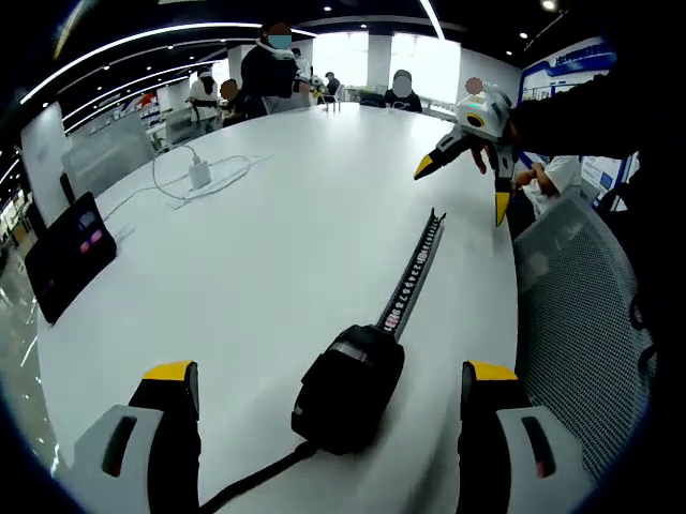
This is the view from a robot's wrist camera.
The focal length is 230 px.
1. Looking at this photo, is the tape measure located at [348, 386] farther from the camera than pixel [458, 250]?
No.
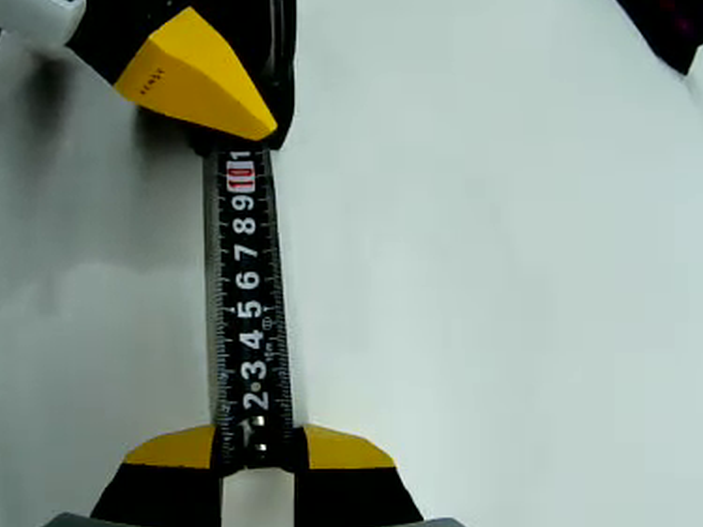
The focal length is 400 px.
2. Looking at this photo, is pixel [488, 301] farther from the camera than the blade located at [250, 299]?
Yes.
